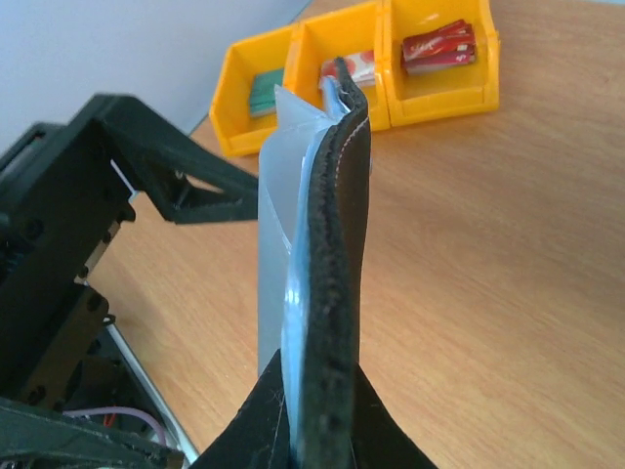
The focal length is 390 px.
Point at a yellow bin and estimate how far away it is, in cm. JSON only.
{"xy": [441, 95], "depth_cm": 43.4}
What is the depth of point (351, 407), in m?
0.06
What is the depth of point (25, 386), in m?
0.14
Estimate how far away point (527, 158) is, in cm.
40.8
